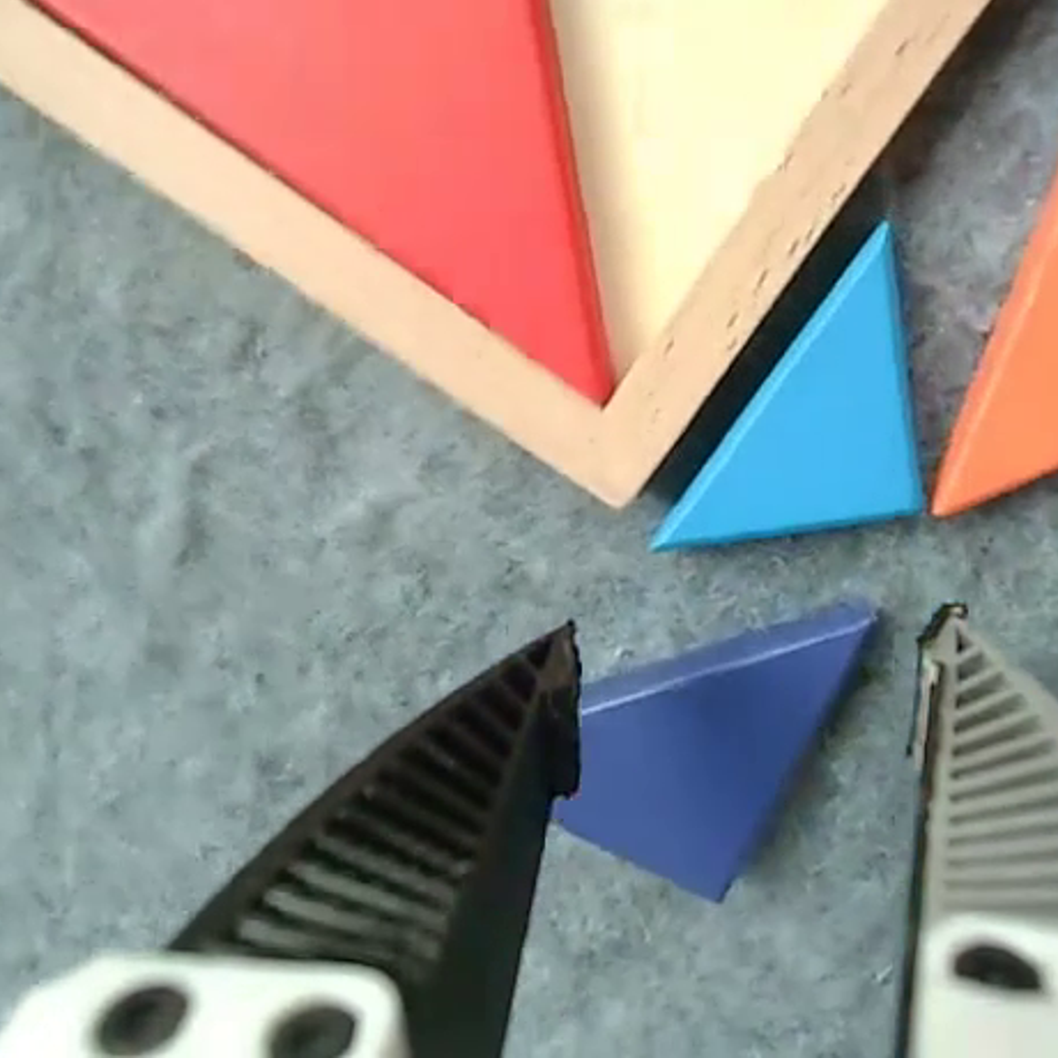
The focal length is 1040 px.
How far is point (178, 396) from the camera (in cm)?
14.5
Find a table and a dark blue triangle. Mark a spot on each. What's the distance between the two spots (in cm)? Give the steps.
Table: at (157, 647), depth ≈ 15.6 cm
Dark blue triangle: at (711, 748), depth ≈ 13.6 cm
Difference across the image ≈ 8.2 cm
Depth difference = 15.6 - 13.6 = 2.0 cm
Distance = sqrt(difference across the image^2 + depth difference^2) = sqrt(8.2^2 + 2.0^2) = 8.4 cm
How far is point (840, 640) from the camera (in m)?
0.130
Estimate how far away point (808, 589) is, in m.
0.139
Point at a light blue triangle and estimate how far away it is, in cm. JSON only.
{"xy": [822, 426], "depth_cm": 12.5}
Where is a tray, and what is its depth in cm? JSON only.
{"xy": [364, 293], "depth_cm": 12.8}
